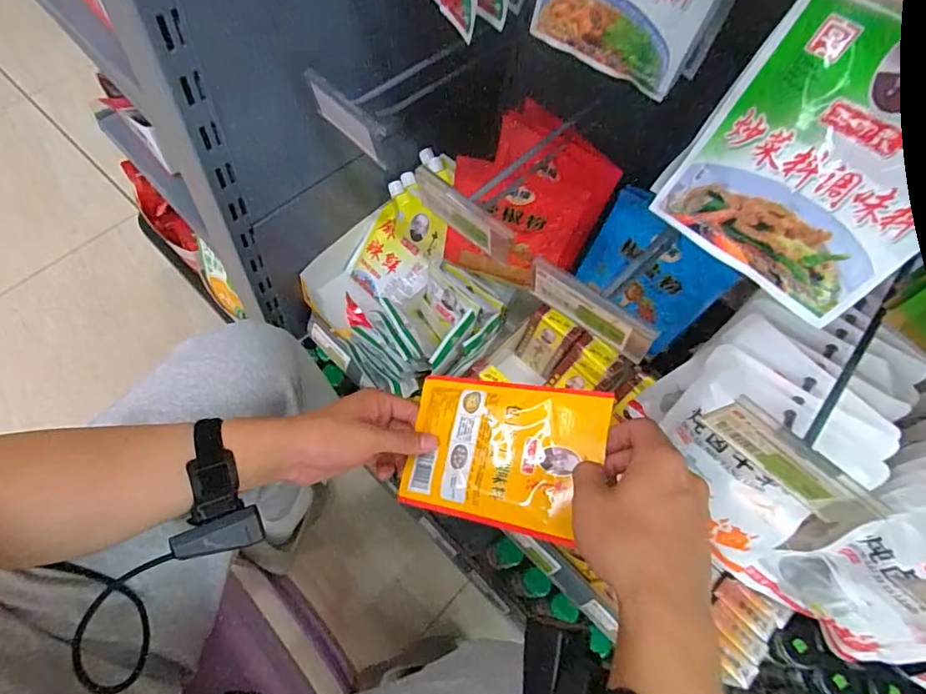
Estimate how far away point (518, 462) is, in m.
0.427
